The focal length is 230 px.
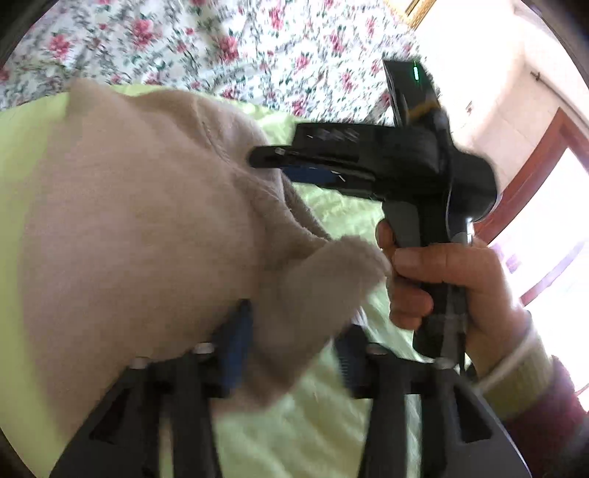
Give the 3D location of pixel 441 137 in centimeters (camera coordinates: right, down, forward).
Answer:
(8.3, -6.0, 9.4)

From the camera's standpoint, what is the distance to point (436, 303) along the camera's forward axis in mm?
119

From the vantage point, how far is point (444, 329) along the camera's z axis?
0.369 ft

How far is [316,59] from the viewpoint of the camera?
1.209 ft

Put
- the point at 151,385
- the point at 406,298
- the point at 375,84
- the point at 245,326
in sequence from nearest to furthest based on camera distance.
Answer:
the point at 151,385
the point at 245,326
the point at 406,298
the point at 375,84

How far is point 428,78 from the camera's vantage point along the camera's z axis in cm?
10.1

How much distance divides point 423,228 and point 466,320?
0.069 meters

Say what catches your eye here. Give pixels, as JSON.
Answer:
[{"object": "beige fleecy garment", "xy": [140, 228]}, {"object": "lime-green sheet", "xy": [22, 146]}]

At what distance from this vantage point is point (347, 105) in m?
0.530

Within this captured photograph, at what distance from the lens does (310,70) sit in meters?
0.391

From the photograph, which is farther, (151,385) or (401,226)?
(401,226)

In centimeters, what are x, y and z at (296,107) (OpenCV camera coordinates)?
(1.5, -33.4, 47.2)

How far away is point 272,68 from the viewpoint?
354 mm

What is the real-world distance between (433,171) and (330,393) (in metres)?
0.159

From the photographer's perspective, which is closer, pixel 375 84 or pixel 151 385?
pixel 151 385

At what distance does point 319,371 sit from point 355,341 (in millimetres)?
80

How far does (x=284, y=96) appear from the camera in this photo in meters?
0.431

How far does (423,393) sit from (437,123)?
0.137 metres
